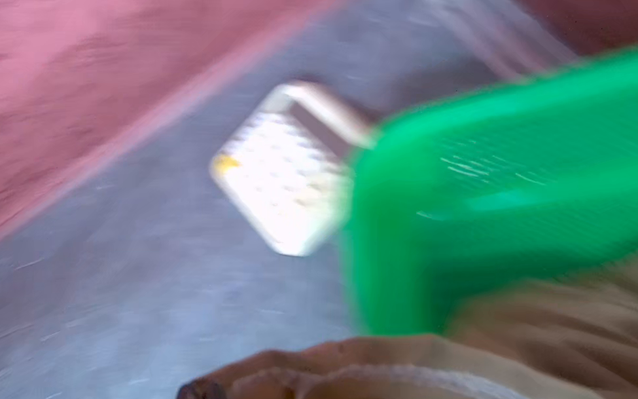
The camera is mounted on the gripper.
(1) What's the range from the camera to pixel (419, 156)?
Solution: 34.5 cm
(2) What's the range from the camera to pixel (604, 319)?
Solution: 30.8 cm
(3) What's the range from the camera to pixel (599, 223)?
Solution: 38.0 cm
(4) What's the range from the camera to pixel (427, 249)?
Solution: 38.0 cm
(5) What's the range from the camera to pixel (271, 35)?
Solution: 51.6 cm
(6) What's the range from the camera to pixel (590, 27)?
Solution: 44.8 cm
